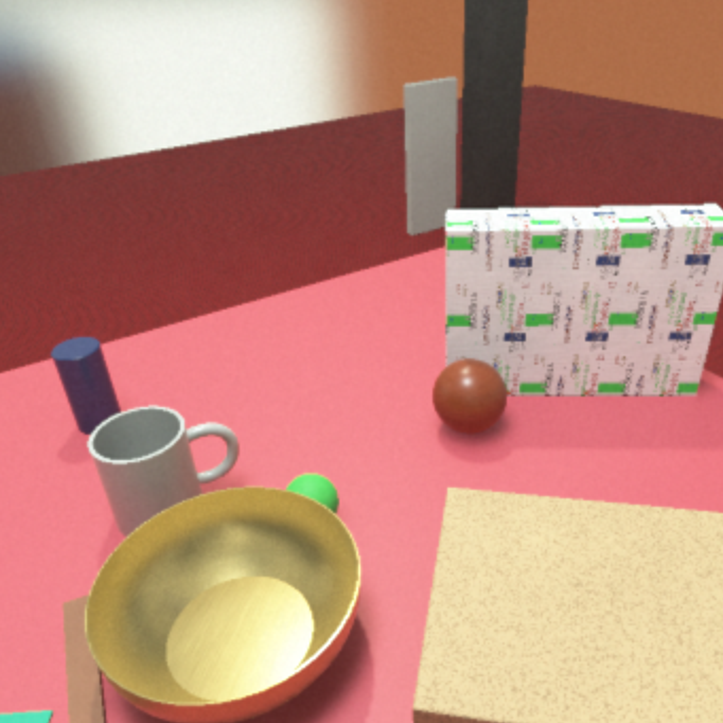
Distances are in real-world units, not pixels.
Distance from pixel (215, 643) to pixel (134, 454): 18.2 cm
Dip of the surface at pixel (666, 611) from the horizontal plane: 0 degrees
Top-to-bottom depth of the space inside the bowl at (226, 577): 5.3 cm
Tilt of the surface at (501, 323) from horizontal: 90 degrees
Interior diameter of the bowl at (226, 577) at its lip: 16.1 cm
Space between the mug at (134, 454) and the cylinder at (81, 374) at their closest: 9.9 cm
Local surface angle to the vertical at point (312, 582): 55 degrees
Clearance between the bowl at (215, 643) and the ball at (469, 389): 16.3 cm
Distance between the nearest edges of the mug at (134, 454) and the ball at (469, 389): 17.2 cm
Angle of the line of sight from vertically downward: 59 degrees
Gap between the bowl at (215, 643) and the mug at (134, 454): 3.3 cm
